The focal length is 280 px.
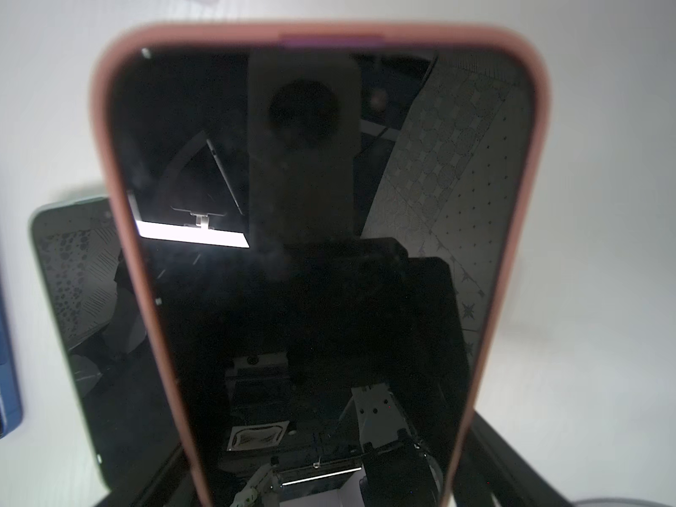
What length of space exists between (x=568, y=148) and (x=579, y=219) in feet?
0.098

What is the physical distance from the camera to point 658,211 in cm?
12.8

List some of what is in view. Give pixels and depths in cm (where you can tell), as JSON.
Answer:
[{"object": "pink-cased phone", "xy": [320, 219]}, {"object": "green case", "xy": [75, 285], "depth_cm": 13.4}]

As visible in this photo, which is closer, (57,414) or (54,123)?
(54,123)

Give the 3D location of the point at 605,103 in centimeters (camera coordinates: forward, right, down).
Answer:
(12.3, 11.3, -5.9)

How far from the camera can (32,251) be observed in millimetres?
143

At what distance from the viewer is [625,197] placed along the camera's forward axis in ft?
0.421

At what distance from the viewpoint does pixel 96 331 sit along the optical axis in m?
0.137

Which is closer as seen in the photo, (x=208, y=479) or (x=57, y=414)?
(x=208, y=479)

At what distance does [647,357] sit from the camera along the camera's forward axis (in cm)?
13.8

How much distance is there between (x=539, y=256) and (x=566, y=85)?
0.068 m

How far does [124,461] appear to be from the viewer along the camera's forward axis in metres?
0.149

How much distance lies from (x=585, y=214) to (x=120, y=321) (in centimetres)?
22.2

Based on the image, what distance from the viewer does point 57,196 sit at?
0.138 m

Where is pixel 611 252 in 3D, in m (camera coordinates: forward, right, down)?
(0.132, 0.122, 0.000)

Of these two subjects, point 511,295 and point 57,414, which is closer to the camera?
point 511,295

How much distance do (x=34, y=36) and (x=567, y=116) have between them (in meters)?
0.246

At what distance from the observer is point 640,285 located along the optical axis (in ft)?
0.437
